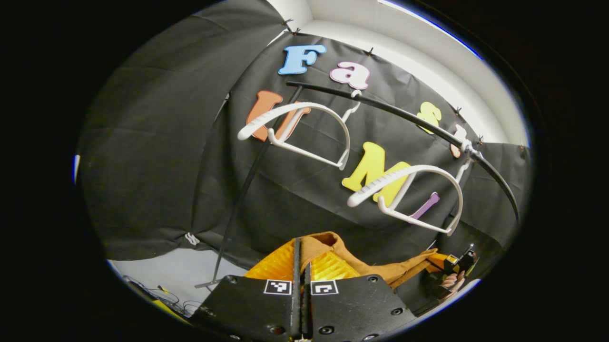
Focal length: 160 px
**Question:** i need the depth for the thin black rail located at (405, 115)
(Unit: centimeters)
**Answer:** Roughly 20.3 centimeters.

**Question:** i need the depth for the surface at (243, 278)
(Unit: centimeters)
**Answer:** I'd say 6.1 centimeters.

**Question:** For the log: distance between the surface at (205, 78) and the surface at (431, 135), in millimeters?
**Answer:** 1221 millimeters

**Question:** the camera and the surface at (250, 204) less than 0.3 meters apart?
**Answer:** no

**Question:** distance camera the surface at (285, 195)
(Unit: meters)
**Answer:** Somewhere near 0.719 meters.

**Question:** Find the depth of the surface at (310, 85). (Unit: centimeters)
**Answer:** It's about 31.2 centimeters away.

